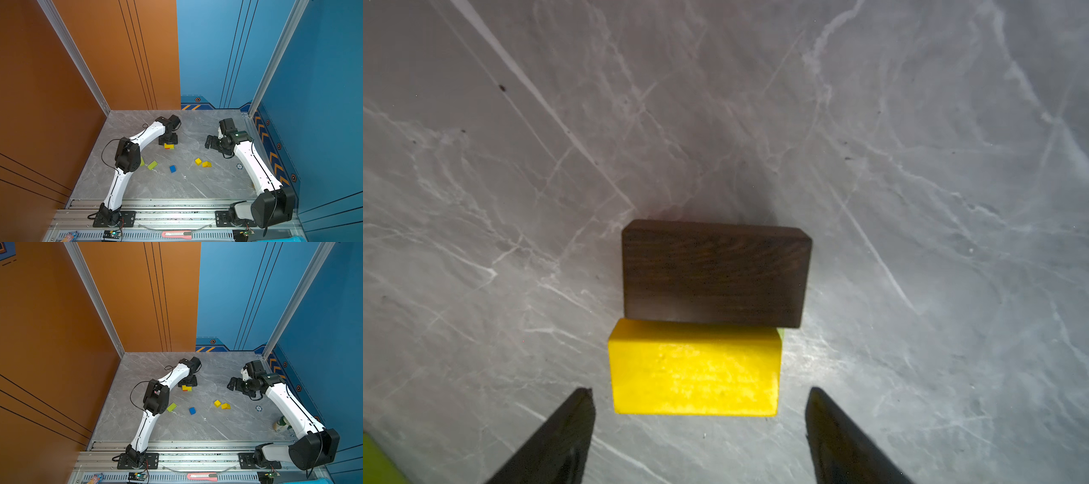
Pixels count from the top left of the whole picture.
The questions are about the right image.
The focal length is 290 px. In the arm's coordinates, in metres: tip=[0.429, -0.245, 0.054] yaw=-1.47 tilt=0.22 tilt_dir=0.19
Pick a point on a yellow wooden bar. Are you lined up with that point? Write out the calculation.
Yellow wooden bar: at (694, 373)
Where the gripper would land: (696, 386)
Error right in the picture ≈ 0.000 m
Error up in the picture ≈ 0.005 m
Picture right, in the arm's axes = (cos(yaw), sin(yaw)) = (cos(-1.47), sin(-1.47)) = (0.101, -0.995)
Picture up, in the arm's axes = (-sin(yaw), cos(yaw)) = (0.995, 0.101)
Move = error right * picture right + error up * picture up = 0.000 * (0.101, -0.995) + 0.005 * (0.995, 0.101) = (0.005, 0.001) m
Goal = tip + move = (0.429, -0.245) + (0.005, 0.001) = (0.434, -0.244) m
Length of the move = sqrt(0.005^2 + 0.001^2) = 0.005 m
Lined up (within 0.02 m)? 0.005 < 0.02, so yes
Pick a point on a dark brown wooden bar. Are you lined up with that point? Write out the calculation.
Dark brown wooden bar: at (715, 273)
Where the gripper would land: (696, 386)
Error right in the picture ≈ 0.006 m
Error up in the picture ≈ 0.041 m
Picture right, in the arm's axes = (cos(yaw), sin(yaw)) = (cos(-1.47), sin(-1.47)) = (0.101, -0.995)
Picture up, in the arm's axes = (-sin(yaw), cos(yaw)) = (0.995, 0.101)
Move = error right * picture right + error up * picture up = 0.006 * (0.101, -0.995) + 0.041 * (0.995, 0.101) = (0.041, -0.002) m
Goal = tip + move = (0.429, -0.245) + (0.041, -0.002) = (0.470, -0.247) m
Length of the move = sqrt(0.041^2 + (-0.002)^2) = 0.041 m
Lined up (within 0.02 m)? 0.041 >= 0.02, so no
